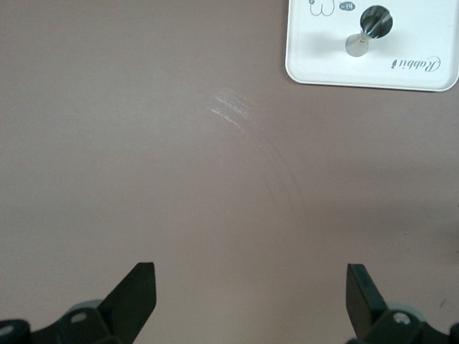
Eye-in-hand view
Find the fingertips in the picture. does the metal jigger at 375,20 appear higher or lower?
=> higher
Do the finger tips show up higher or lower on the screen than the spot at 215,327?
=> higher
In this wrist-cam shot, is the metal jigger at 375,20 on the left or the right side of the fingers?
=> right
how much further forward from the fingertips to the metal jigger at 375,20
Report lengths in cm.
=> 31.7 centimetres
